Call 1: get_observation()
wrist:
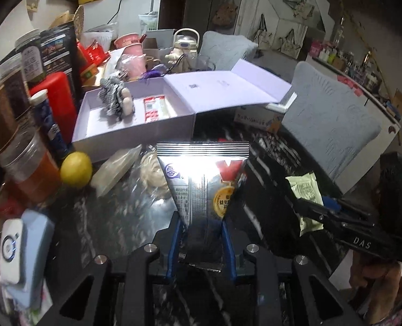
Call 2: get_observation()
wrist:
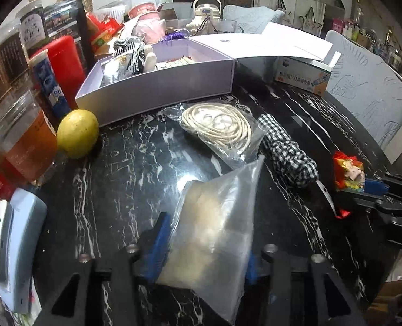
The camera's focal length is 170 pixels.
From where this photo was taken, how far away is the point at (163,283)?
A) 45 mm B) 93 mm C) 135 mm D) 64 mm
B) 93 mm
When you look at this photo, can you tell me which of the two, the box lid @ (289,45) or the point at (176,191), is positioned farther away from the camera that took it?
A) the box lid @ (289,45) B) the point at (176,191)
A) the box lid @ (289,45)
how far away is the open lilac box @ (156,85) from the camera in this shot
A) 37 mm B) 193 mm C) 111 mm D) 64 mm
B) 193 mm
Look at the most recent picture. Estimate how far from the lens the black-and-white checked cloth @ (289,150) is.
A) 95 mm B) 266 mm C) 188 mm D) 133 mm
D) 133 mm
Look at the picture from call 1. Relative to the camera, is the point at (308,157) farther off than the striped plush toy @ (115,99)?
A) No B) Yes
B) Yes
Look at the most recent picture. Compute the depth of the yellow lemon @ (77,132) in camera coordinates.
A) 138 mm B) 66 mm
A) 138 mm
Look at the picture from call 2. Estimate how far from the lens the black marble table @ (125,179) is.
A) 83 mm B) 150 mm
B) 150 mm
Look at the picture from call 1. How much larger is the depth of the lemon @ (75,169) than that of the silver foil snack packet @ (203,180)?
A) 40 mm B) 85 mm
B) 85 mm
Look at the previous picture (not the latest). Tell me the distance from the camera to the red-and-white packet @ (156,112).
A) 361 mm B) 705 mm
A) 361 mm
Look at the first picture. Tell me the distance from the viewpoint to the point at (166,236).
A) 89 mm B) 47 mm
A) 89 mm
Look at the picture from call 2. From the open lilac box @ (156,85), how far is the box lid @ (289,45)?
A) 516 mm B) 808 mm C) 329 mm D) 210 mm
C) 329 mm
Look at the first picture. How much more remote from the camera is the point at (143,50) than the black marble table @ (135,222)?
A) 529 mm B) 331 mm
B) 331 mm
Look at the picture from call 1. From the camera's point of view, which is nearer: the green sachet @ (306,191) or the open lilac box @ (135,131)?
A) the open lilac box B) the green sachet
B) the green sachet
